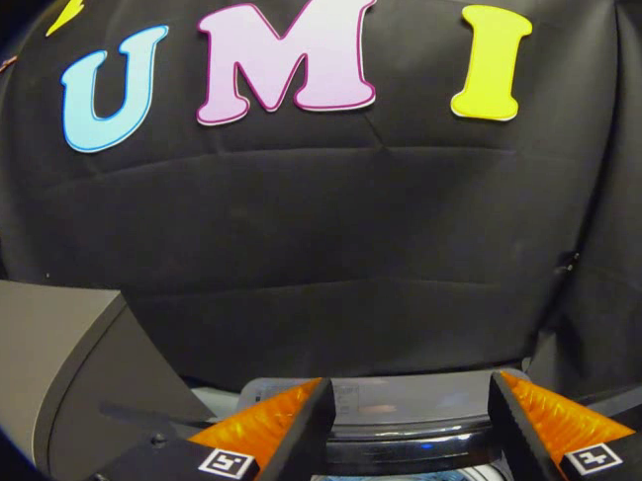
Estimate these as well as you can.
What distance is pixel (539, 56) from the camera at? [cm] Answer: 45.7 cm
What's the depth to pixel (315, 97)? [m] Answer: 0.566 m
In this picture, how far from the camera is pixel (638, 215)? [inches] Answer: 17.4 in
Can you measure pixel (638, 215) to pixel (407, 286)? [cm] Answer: 58.7 cm
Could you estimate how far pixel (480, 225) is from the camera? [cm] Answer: 65.5 cm
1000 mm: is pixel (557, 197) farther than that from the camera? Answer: no
